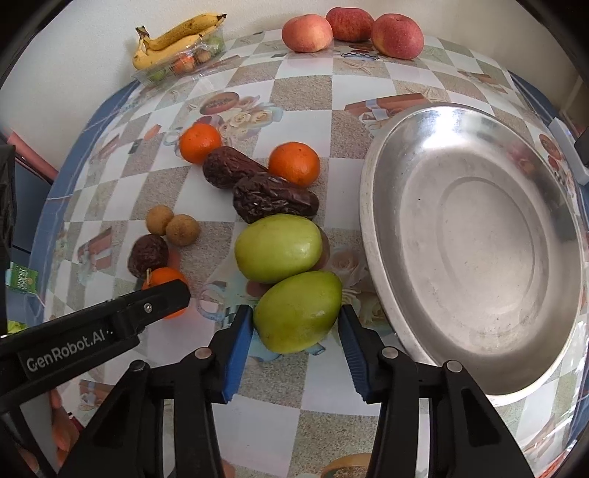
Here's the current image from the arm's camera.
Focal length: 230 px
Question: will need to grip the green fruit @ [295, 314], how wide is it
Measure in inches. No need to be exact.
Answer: It measures about 2 in.

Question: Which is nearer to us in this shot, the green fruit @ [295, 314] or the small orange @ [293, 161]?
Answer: The nearer one is the green fruit.

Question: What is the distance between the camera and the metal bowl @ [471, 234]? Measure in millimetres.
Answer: About 129 mm.

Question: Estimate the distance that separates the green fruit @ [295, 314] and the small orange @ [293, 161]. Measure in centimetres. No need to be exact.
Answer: I get 9 cm.

